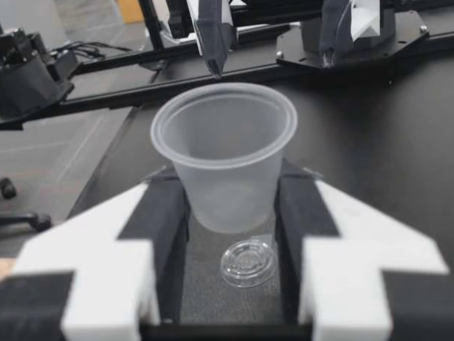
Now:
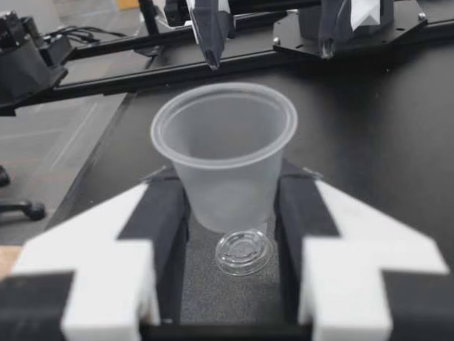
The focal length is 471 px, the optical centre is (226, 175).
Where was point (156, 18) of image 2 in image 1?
[161, 33]
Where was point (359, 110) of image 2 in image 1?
[361, 122]
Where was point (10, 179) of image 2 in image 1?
[17, 191]
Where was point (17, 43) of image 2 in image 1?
[24, 59]
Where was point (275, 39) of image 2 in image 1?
[278, 53]
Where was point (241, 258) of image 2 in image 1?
[246, 270]
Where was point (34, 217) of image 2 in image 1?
[40, 229]
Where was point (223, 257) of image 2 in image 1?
[228, 269]
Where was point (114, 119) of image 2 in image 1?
[120, 132]
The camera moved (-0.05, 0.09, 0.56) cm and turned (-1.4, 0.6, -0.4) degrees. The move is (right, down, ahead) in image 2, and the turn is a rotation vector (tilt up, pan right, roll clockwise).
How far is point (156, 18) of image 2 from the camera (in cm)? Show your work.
Match in image 1: (161, 33)
Lens distortion: small
Without the rotation = (161, 33) rotated by (1.4, -0.6, 0.4) degrees = (156, 20)
Shift in y = 20 - 18 = 2 px, too small to triangulate
Depth by eye ≈ 86.0 cm
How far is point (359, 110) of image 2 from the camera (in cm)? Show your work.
Match in image 1: (361, 122)
Lens distortion: small
Without the rotation = (361, 122) rotated by (1.4, -0.6, 0.4) degrees = (356, 111)
Shift in x = 356 - 359 = -3 px, too small to triangulate
Depth by eye ≈ 51.4 cm
